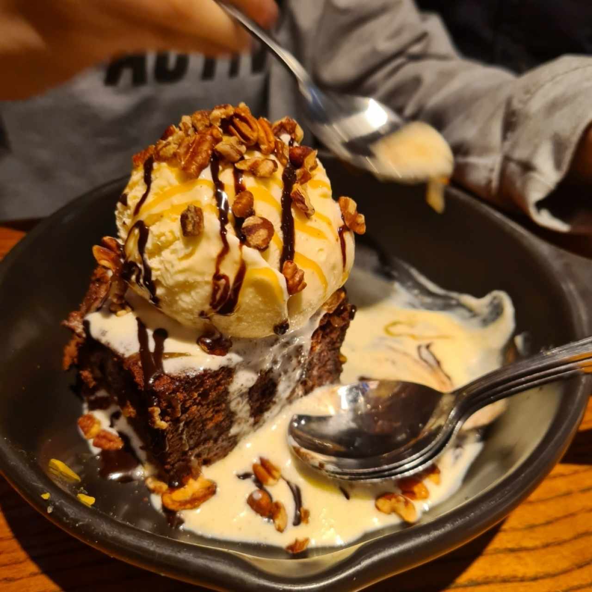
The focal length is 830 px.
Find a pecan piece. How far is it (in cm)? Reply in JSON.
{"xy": [188, 494], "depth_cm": 25.2}
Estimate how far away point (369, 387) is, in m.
0.274
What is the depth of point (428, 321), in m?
0.320
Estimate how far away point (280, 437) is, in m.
0.273
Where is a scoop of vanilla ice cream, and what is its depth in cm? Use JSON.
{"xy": [237, 262], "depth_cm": 23.0}
